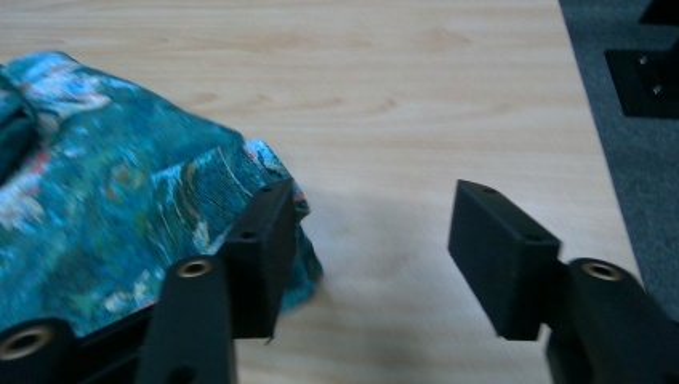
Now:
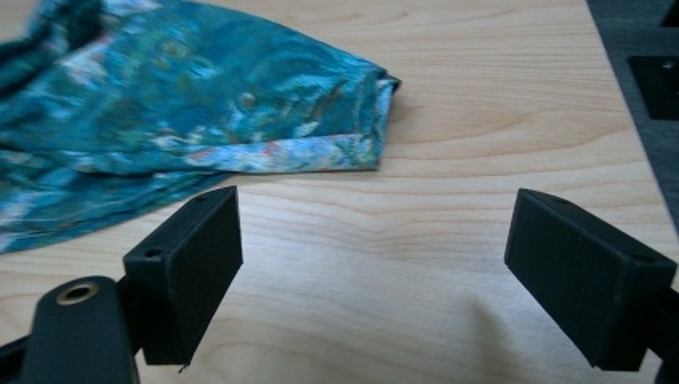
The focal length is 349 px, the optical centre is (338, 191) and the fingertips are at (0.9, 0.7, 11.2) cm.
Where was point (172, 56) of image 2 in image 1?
[124, 185]
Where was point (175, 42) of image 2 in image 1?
[127, 166]
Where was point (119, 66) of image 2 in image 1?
[58, 200]
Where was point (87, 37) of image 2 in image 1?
[13, 165]
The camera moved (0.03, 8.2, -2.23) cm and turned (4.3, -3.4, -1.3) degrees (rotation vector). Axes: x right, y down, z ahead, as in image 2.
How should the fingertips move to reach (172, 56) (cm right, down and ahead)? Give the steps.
Same point in image 1: (124, 185)
Lens distortion: small
Corrected for the turn = (124, 185) rotated by (-4.3, 3.4, 1.3) degrees = (151, 207)
Disparity in y = 207 - 56 = 151 px
Pixels from centre = 207 - 191 = 16 px
Depth = (focal length × move down - pixels from centre × move ahead) / disparity = (349 × 8.2 - 16 × (-2.23)) / 151 = (2861.8 - (-35.68)) / 151 = 2897.48 / 151 = 19.2 cm
Right of the camera = (x - centre x) × depth / focal length = (172 - 338) × 19.2 / 349 = -9.1 cm
Down from the camera = (y - centre y) × depth / focal length = (56 - 191) × 19.2 / 349 = -7.4 cm
Offset = (right, down, depth) - fingertips = (-9.1, -7.4, 19.2) - (0.9, 0.7, 11.2) = (-10.0, -8.1, 8.0) cm
Is that point where the fingertips would close? no
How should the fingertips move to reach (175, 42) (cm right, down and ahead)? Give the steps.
Same point in image 1: (127, 166)
Lens distortion: small
Corrected for the turn = (127, 166) rotated by (-4.3, 3.4, 1.3) degrees = (155, 188)
Disparity in y = 188 - 42 = 146 px
Pixels from centre = 188 - 191 = -3 px
Depth = (focal length × move down - pixels from centre × move ahead) / disparity = (349 × 8.2 - (-3) × (-2.23)) / 146 = (2861.8 - 6.69) / 146 = 2855.11 / 146 = 19.6 cm
Right of the camera = (x - centre x) × depth / focal length = (175 - 338) × 19.6 / 349 = -9.2 cm
Down from the camera = (y - centre y) × depth / focal length = (42 - 191) × 19.6 / 349 = -8.4 cm
Offset = (right, down, depth) - fingertips = (-9.2, -8.4, 19.6) - (0.9, 0.7, 11.2) = (-10.1, -9.1, 8.4) cm
Is that point where the fingertips would close? no
